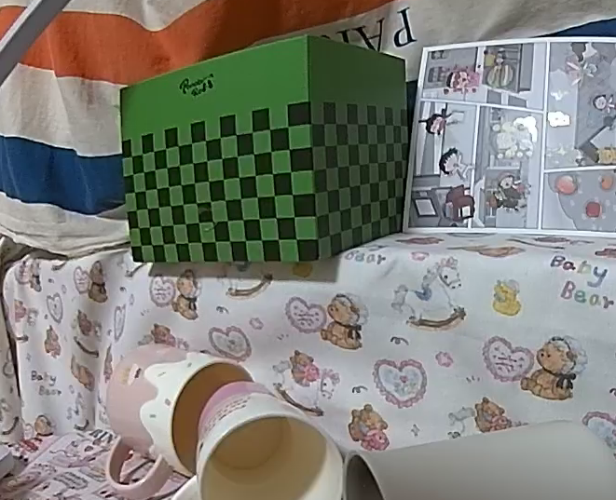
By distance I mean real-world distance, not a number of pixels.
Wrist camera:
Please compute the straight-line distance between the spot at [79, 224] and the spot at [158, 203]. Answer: approximately 0.174 m
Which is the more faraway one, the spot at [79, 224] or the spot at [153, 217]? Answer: the spot at [79, 224]
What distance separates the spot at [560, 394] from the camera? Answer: approximately 0.273 m
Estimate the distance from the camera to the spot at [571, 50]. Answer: approximately 0.369 m
